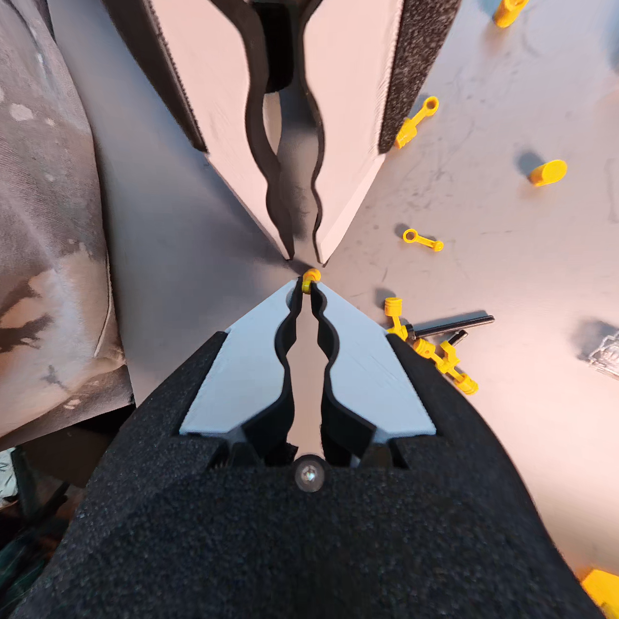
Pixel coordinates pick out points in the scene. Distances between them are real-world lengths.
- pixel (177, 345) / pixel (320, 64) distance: 191 mm
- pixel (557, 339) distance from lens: 150 mm
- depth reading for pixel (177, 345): 200 mm
